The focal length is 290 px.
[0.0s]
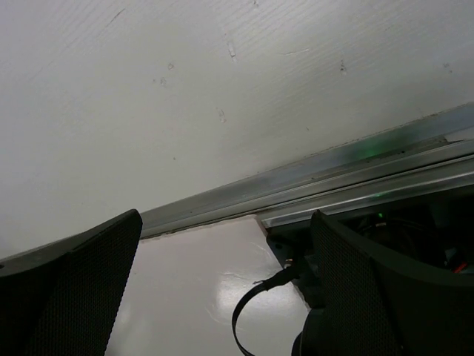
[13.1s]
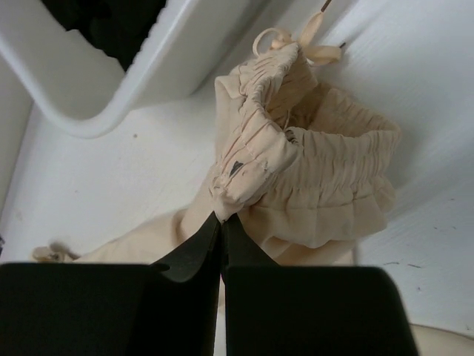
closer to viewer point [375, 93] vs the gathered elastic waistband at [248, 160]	the gathered elastic waistband at [248, 160]
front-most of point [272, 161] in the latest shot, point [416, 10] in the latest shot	point [272, 161] in the latest shot
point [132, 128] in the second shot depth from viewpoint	0.43 m
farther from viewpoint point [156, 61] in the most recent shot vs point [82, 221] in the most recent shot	point [82, 221] in the most recent shot
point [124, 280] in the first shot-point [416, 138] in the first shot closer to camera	point [124, 280] in the first shot
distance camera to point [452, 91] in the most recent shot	0.24 m
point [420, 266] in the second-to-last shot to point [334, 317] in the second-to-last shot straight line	0.05 m
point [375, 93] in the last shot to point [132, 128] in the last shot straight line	0.33 m
